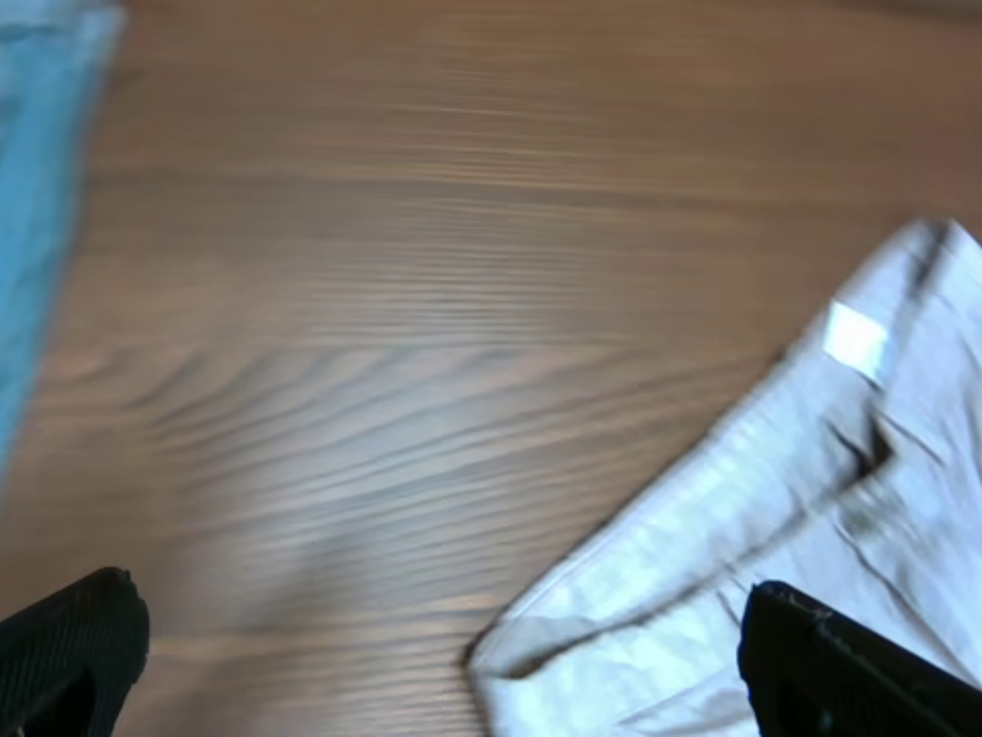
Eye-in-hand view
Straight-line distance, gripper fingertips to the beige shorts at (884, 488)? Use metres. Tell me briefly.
It's 0.392 m.
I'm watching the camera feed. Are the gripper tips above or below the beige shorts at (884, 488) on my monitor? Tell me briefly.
In the shot, the gripper tips are below the beige shorts at (884, 488).
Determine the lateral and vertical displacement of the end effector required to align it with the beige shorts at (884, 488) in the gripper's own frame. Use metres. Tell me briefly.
It's 0.259 m right and 0.160 m down.
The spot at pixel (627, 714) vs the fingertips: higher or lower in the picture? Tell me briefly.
The spot at pixel (627, 714) is lower in the picture.
